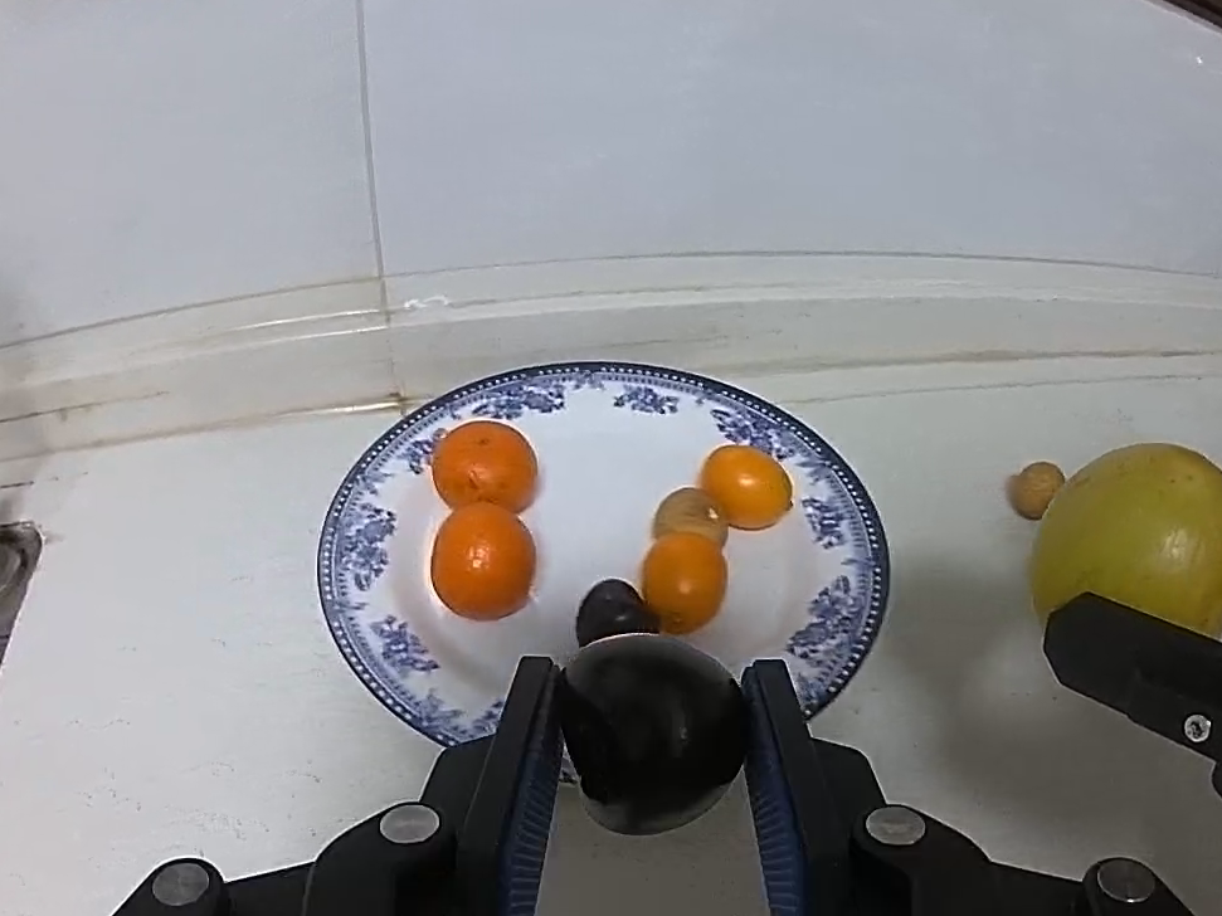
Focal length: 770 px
Which is it in the photo: is the plate at (836,497) up or down from the dark plum at (652,739)?
Up.
From the camera's point of view, does the plate at (836,497) need to move closer or farther to get to the dark plum at (652,739)?
Closer.
Is the dark plum at (652,739) narrow enough to grasp if the fingers open to 1 cm?
Nope.
With the plate at (836,497) as reference, answer right or left: where is the oranges at (482,559) in the image?
Left.
Tell me whether the plate at (836,497) is left or right of the dark plum at (652,739) in the image.
Right.
